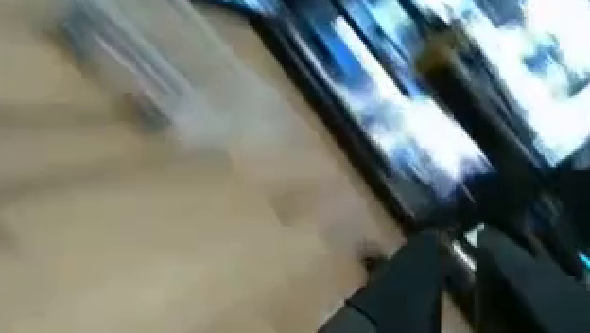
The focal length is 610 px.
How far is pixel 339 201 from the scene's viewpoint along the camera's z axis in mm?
637

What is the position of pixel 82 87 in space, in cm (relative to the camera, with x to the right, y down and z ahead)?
(-14.1, -5.3, 43.4)

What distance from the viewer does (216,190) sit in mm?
475

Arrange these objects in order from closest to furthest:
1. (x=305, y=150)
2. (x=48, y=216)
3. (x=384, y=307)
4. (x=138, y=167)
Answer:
(x=384, y=307), (x=48, y=216), (x=138, y=167), (x=305, y=150)

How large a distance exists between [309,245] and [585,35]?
5.492 ft

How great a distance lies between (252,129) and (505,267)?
1.706ft

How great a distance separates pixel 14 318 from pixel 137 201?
12.5 centimetres

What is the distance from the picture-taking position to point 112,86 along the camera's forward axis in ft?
1.502

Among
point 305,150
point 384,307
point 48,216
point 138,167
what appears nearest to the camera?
point 384,307

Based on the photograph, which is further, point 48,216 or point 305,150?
point 305,150

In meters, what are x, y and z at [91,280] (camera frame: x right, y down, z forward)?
(-0.102, 0.058, 0.330)

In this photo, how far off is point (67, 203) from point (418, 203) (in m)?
0.511

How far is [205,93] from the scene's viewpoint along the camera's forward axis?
46.0 cm

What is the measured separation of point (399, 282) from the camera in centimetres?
8.1

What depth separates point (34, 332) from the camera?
0.939 feet

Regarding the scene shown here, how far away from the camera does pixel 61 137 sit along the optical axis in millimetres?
385

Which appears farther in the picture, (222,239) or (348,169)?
(348,169)

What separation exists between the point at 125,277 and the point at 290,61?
49.6 centimetres

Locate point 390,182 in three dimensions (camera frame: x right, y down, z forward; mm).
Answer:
(125, 21, 782)

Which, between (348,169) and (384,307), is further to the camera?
(348,169)

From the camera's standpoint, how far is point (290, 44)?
32.81 inches

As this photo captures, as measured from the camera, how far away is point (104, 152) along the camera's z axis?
408 mm

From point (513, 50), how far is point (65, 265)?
1.828 m
